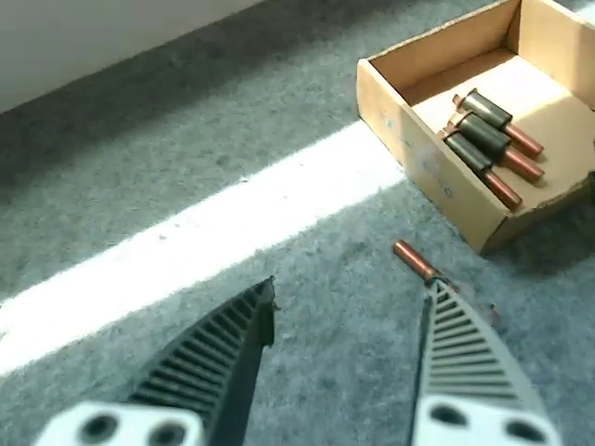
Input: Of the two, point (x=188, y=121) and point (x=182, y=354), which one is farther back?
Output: Point (x=188, y=121)
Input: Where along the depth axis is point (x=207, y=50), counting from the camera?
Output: 40.6 cm
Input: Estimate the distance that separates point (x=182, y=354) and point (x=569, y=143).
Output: 30.1 cm
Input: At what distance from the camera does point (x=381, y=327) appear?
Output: 24.3 cm
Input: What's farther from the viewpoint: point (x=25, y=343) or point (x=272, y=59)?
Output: Point (x=272, y=59)
